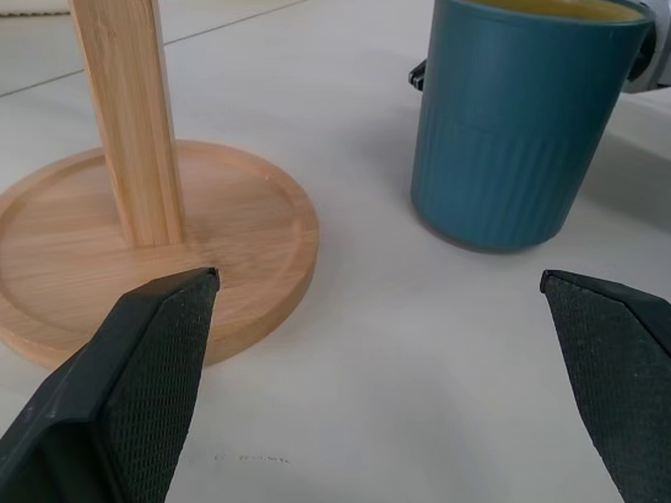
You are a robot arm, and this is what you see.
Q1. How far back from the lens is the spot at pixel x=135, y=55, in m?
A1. Around 0.136 m.

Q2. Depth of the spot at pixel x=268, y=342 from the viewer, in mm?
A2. Maybe 169 mm.

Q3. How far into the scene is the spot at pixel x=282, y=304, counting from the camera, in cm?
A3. About 17.1 cm.

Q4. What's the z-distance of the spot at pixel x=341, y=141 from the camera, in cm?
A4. About 27.2 cm.

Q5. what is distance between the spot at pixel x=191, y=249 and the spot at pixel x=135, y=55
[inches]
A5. It's about 2.9 in.

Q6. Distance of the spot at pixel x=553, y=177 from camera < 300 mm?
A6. Yes.

